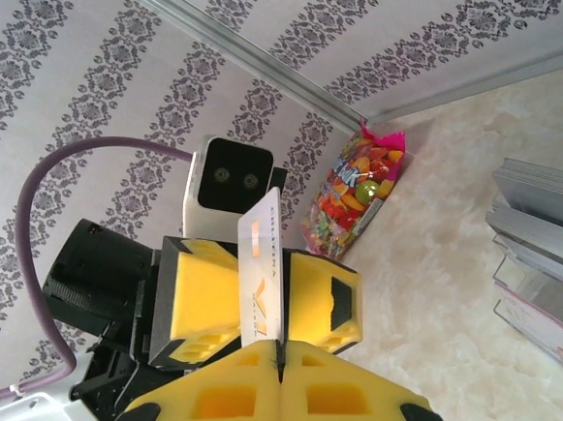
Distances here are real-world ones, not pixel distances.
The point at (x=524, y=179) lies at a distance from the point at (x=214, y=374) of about 0.247 m.
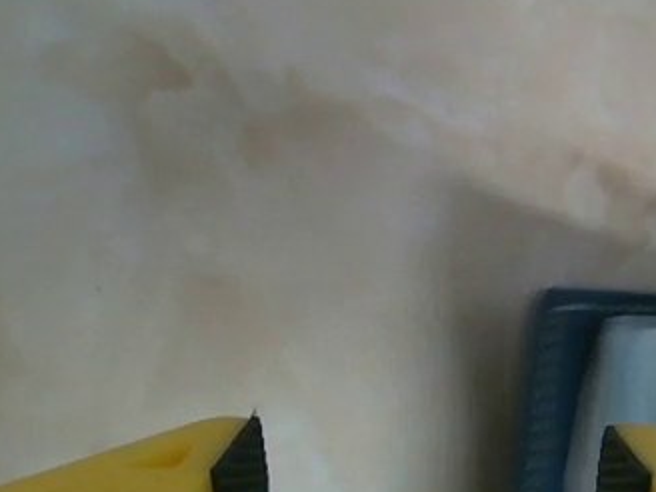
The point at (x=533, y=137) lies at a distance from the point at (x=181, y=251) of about 0.073 m.
